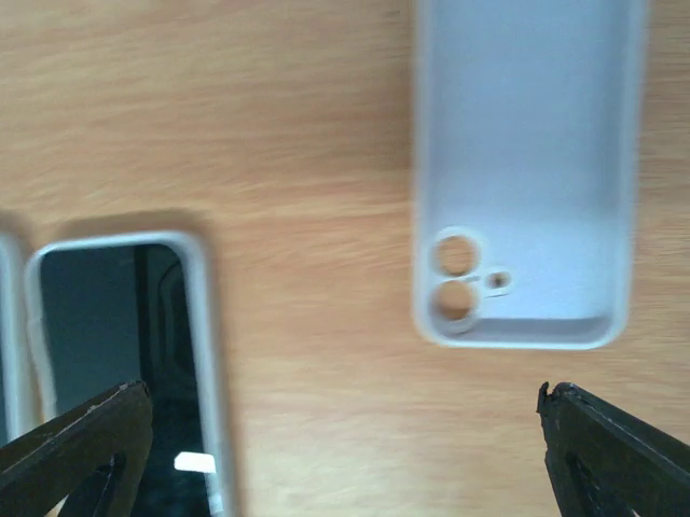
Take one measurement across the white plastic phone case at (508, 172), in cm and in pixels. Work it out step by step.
Physical size ≈ 8.3 cm
Opposite edges: (416, 171), (636, 175)
Size in the image = sqrt((636 - 416)^2 + (175 - 171)^2) = 220 px
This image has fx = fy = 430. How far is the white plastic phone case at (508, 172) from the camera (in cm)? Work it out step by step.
Depth = focal length * physical size / size in the image = 430 * 8.3 / 220 = 16.2 cm
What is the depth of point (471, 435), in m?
0.17
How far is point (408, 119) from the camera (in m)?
0.17
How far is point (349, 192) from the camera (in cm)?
17.1
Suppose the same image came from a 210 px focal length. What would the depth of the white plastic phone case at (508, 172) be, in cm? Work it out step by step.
Depth = focal length * physical size / size in the image = 210 * 8.3 / 220 = 7.9 cm
